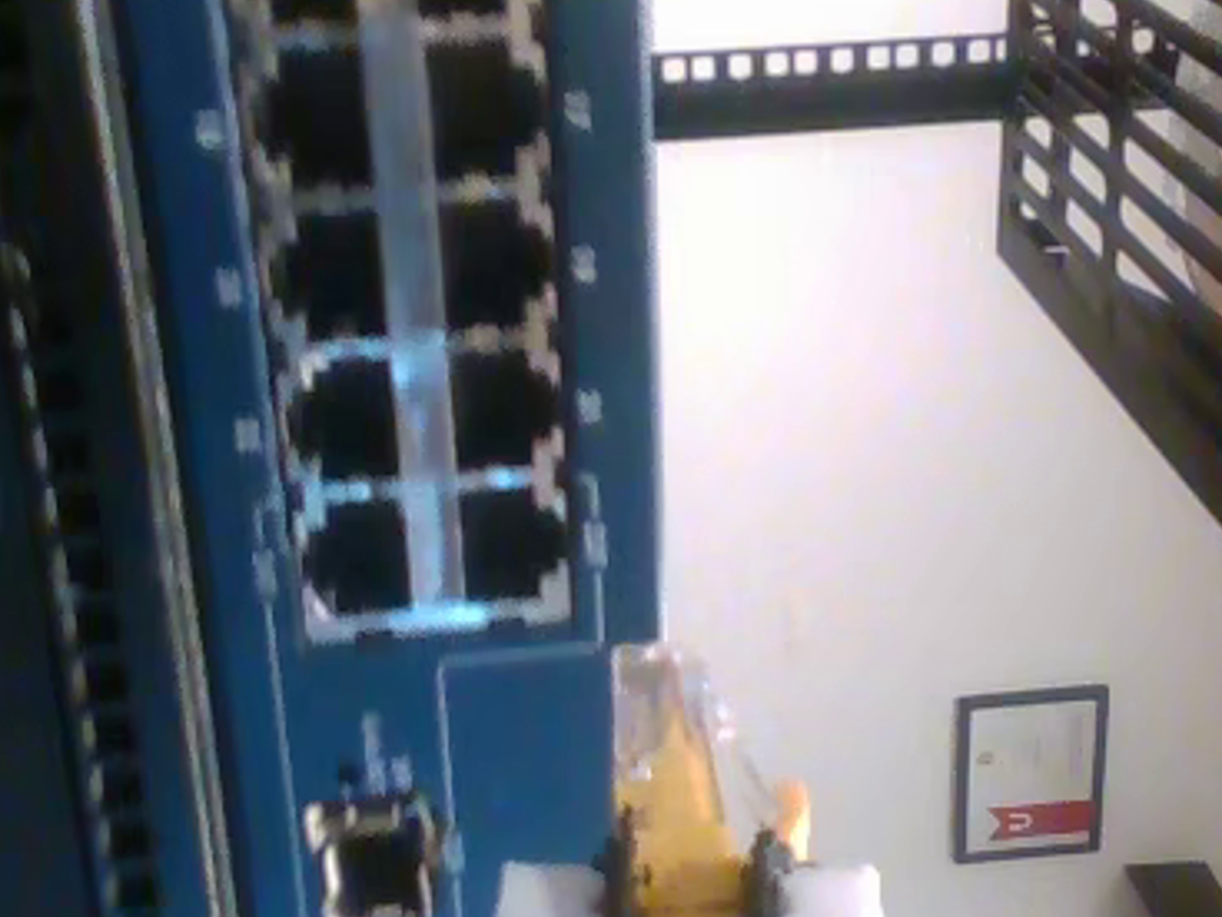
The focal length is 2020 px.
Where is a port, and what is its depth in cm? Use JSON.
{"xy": [376, 845], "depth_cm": 20.0}
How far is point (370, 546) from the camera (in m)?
0.188
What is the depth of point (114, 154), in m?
0.160
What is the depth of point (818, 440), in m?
3.609
